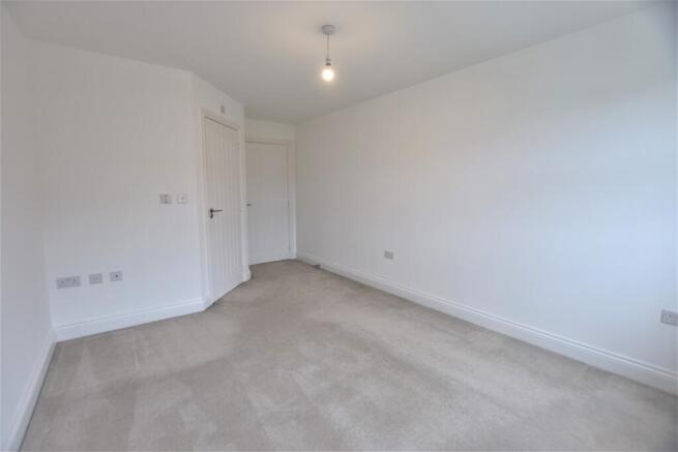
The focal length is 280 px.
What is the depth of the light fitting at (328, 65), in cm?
198.4
